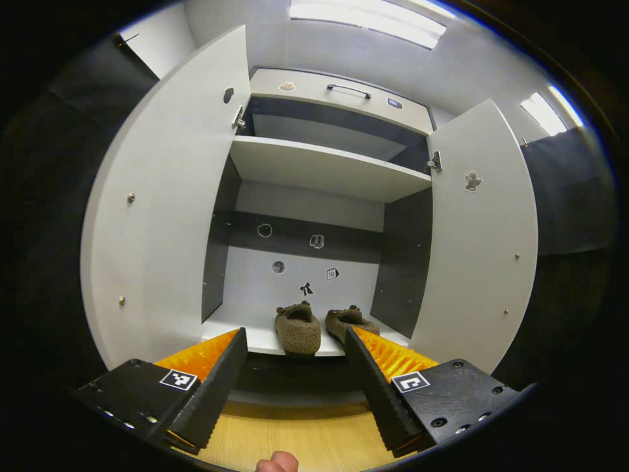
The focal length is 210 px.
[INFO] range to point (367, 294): 0.68 m
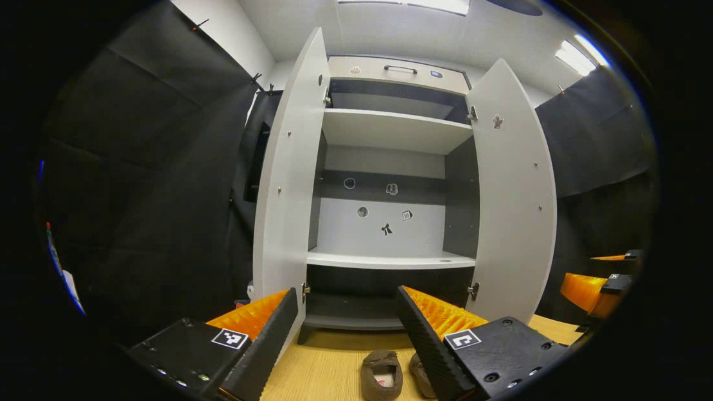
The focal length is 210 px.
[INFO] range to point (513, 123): 0.32 m
